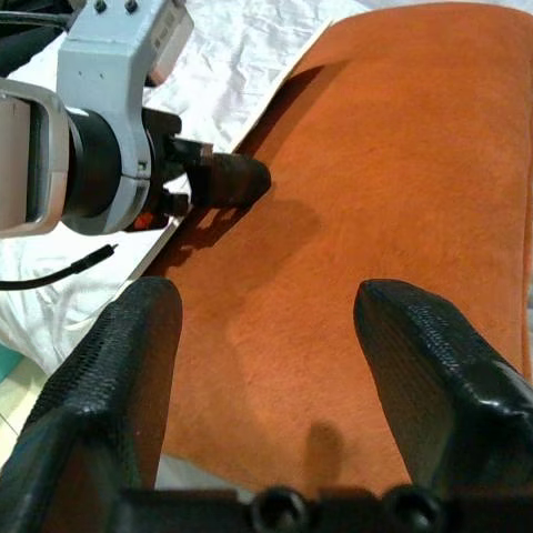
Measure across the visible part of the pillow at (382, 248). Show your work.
Physical size ≈ 20.0 cm
Edge pixels: (172, 240), (529, 254)
Size in the image = √((529 − 172)² + (254 − 240)²) = 357 px
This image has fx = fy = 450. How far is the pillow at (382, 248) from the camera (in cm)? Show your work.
Depth = focal length × physical size / size in the image = 450 × 20.0 / 357 = 25.2 cm
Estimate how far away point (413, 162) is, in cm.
24.8
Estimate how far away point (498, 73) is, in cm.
31.5
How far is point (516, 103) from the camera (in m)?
0.300
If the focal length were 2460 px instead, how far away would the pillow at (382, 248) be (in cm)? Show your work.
Depth = focal length × physical size / size in the image = 2460 × 20.0 / 357 = 137.8 cm
